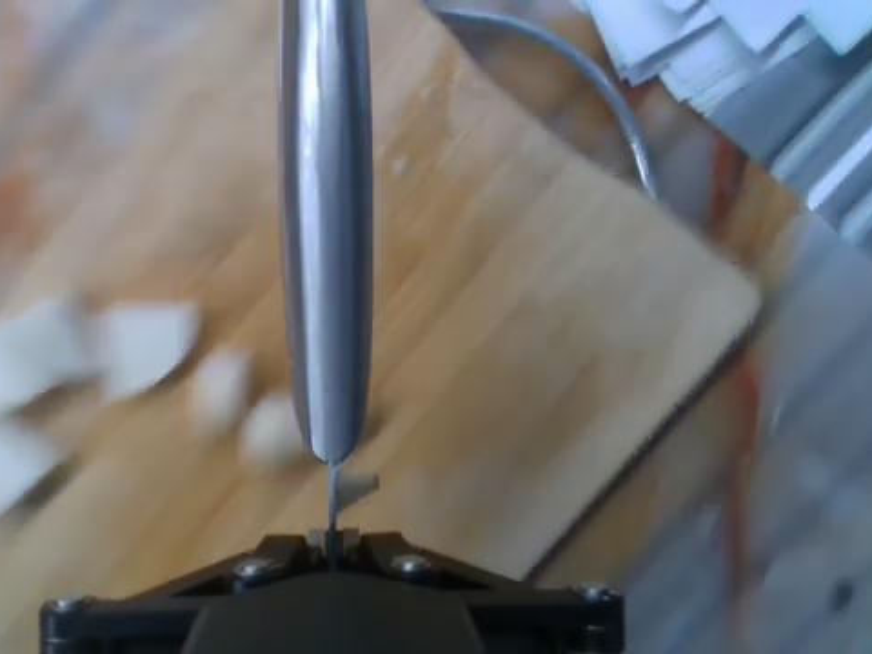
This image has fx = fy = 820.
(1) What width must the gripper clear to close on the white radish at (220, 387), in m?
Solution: 0.023 metres.
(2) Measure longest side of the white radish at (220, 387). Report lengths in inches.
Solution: 1.4 inches.
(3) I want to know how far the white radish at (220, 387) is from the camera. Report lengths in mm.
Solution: 315 millimetres.
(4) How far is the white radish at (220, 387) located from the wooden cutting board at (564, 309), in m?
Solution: 0.138 metres.
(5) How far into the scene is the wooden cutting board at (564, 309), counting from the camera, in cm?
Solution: 32.4 centimetres.
